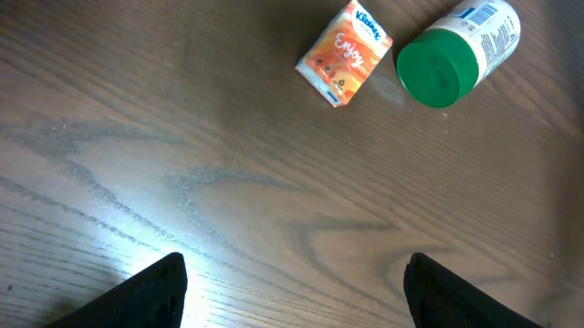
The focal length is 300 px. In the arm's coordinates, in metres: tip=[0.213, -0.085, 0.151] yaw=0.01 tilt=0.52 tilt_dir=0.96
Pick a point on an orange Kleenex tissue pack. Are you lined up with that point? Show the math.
Orange Kleenex tissue pack: at (348, 51)
Where the gripper would land: (232, 196)
Offset right in the picture ≈ 0.087 m
Offset up in the picture ≈ 0.120 m
Picture right, in the arm's axes = (cos(yaw), sin(yaw)) = (cos(0.01), sin(0.01)) = (1.000, 0.010)
Picture up, in the arm's axes = (-sin(yaw), cos(yaw)) = (-0.010, 1.000)
Move = offset right × picture right + offset up × picture up = 0.087 × (1.000, 0.010) + 0.120 × (-0.010, 1.000) = (0.086, 0.121) m
New position = tip + move = (0.213, -0.085) + (0.086, 0.121) = (0.299, 0.036) m
Length of the move = √(0.086² + 0.121²) = 0.148 m
Lined up (within 0.02 m)? 0.148 ≥ 0.02, so no
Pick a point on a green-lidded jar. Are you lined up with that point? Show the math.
Green-lidded jar: at (454, 54)
Where the gripper would land: (232, 196)
Offset right in the picture ≈ 0.164 m
Offset up in the picture ≈ 0.117 m
Picture right, in the arm's axes = (cos(yaw), sin(yaw)) = (cos(0.01), sin(0.01)) = (1.000, 0.010)
Picture up, in the arm's axes = (-sin(yaw), cos(yaw)) = (-0.010, 1.000)
Move = offset right × picture right + offset up × picture up = 0.164 × (1.000, 0.010) + 0.117 × (-0.010, 1.000) = (0.163, 0.119) m
New position = tip + move = (0.213, -0.085) + (0.163, 0.119) = (0.376, 0.034) m
Length of the move = √(0.163² + 0.119²) = 0.202 m
Lined up (within 0.02 m)? 0.202 ≥ 0.02, so no
